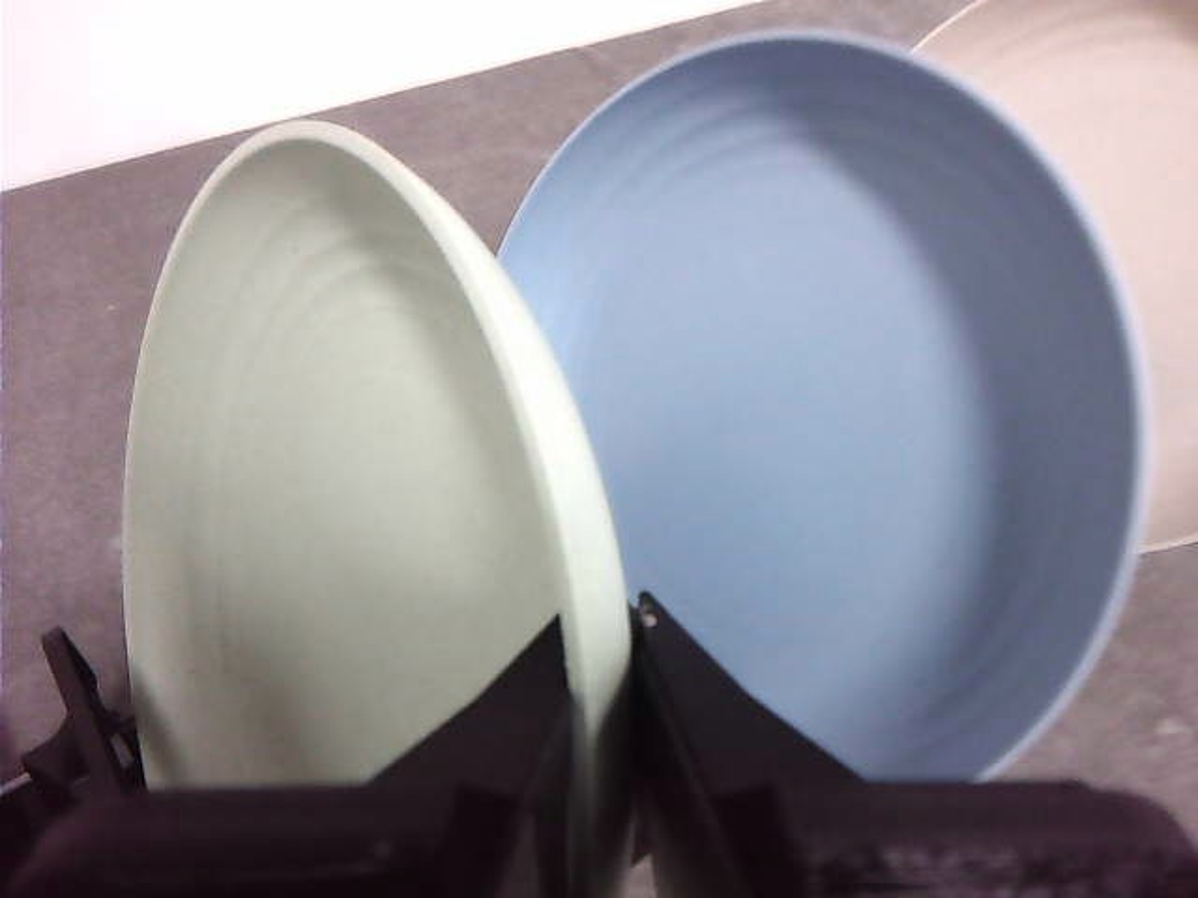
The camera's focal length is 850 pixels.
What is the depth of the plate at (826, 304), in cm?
19.8
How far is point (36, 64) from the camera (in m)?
0.40
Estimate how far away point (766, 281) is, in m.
0.23
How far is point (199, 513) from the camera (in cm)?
21.7
